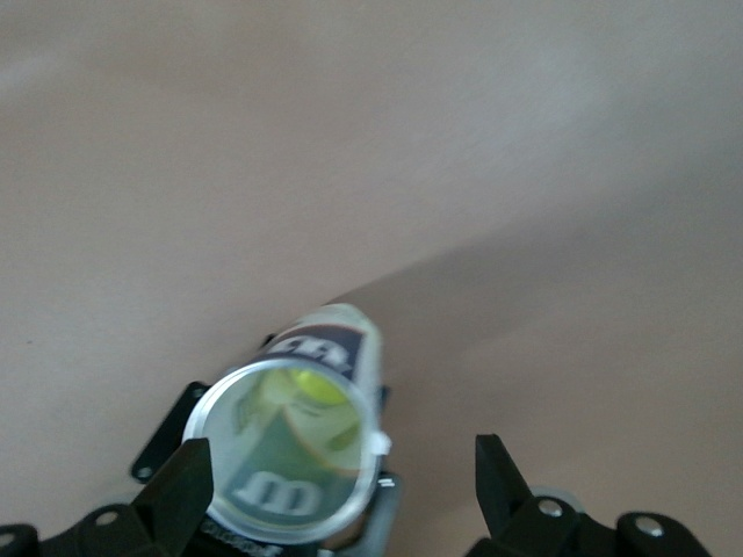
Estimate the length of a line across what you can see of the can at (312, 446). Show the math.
True span: about 8.2 cm
Edges: (247, 364), (362, 510)
Span in the image = sqrt((362 - 247)^2 + (510 - 364)^2) = 186 px
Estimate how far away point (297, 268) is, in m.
0.378
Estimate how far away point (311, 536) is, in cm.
19.8
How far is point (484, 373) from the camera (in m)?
0.385
